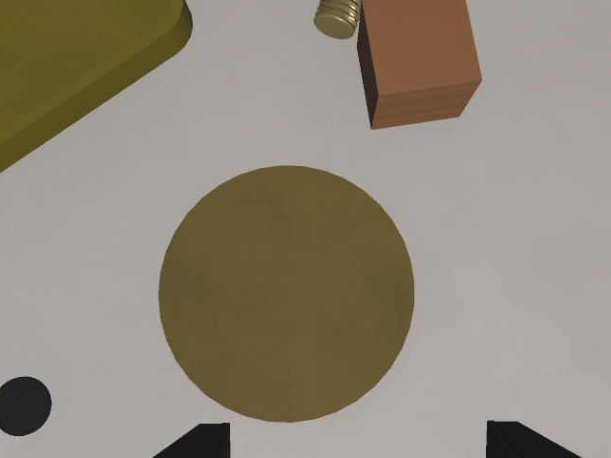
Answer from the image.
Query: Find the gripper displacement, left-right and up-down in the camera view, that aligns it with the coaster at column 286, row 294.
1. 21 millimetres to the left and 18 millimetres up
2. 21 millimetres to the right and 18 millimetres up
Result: 1
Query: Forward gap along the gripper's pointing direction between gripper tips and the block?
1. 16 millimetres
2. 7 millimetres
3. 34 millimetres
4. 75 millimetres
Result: 4
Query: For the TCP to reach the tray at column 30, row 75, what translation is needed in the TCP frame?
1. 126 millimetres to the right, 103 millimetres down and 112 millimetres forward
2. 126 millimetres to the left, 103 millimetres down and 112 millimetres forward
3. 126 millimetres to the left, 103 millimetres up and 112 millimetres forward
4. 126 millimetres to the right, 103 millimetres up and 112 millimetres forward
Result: 3
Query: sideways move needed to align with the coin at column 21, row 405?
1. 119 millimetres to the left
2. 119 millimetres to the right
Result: 1
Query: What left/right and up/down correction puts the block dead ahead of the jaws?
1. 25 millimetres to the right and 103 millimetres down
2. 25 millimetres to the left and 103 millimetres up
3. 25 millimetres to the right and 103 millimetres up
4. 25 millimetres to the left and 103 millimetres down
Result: 3
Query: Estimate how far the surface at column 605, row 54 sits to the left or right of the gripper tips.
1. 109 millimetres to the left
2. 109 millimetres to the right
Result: 2
